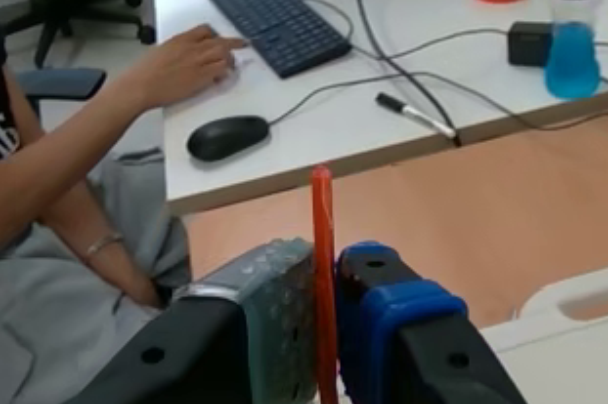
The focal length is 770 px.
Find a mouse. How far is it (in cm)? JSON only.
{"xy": [223, 139], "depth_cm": 92.1}
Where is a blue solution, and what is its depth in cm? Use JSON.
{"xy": [575, 61], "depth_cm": 92.3}
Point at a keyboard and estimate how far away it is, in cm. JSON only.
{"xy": [266, 12], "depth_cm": 116.7}
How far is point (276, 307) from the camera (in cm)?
11.1
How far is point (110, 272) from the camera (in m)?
1.073
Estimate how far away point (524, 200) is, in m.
0.827
